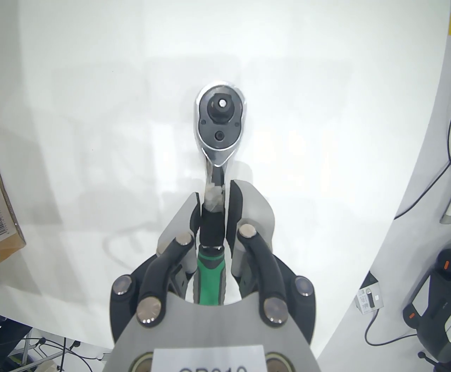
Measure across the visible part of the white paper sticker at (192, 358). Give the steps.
Real size ~ 3.2 cm
Opposite edges: (153, 358), (265, 358)
Apparent size = 265 - 153 = 112 px
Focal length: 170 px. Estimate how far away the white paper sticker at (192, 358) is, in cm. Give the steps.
Depth = focal length * real size / apparent size = 170 * 3.2 / 112 = 4.9 cm
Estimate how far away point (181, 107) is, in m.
0.124
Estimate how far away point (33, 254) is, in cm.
19.0
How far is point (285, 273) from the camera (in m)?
0.075
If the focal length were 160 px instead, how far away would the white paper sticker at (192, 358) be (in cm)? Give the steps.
Depth = focal length * real size / apparent size = 160 * 3.2 / 112 = 4.6 cm
